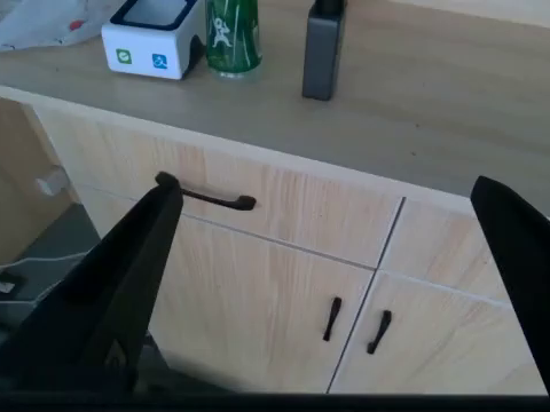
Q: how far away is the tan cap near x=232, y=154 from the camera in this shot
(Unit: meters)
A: No tan cap in view, so I can't say.
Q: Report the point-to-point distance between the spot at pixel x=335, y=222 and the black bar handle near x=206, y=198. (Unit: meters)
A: about 0.152 m
